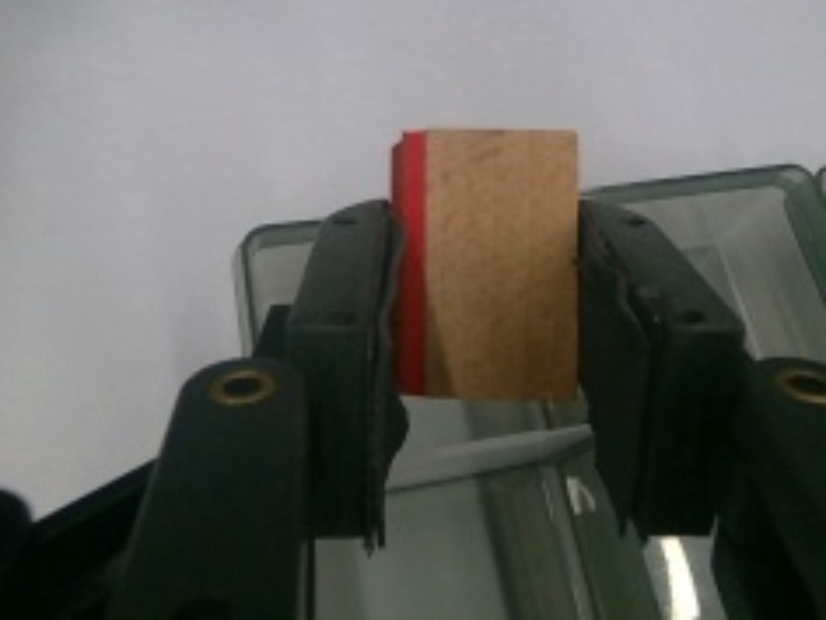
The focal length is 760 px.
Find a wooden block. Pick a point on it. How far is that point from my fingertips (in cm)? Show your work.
Where the fingertips would meet: pixel (478, 257), depth ≈ 11.2 cm
Wooden block: pixel (484, 183), depth ≈ 8.4 cm
Forward = object depth − fingertip depth = 8.4 − 11.2 = -2.8 cm
Right of the fingertips ≈ -0.2 cm
Down from the fingertips ≈ -1.0 cm
Straight-line distance = √(forward² + right² + down²) = √((-2.8)² + (-0.2)² + (-1.0)²) = 3.0 cm
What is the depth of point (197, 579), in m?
0.05
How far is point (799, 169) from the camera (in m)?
0.18
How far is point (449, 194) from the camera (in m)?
0.08
